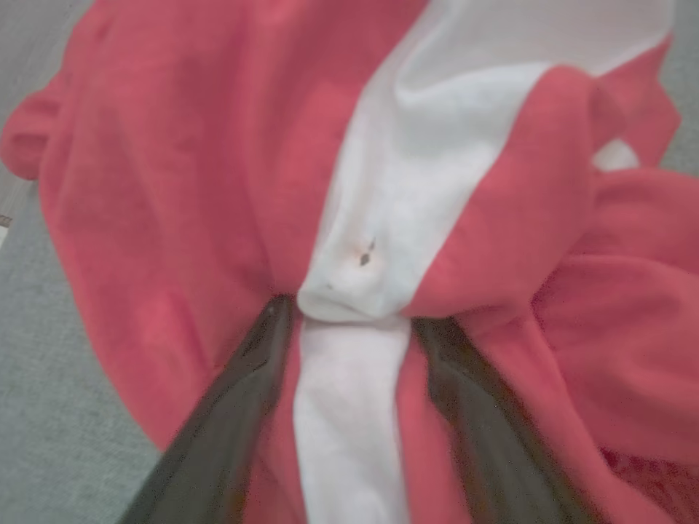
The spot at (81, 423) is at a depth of 0.13 m.
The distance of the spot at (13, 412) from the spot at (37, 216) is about 0.09 m.
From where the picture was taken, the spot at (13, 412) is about 0.13 m away.
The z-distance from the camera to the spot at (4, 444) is 0.13 m.
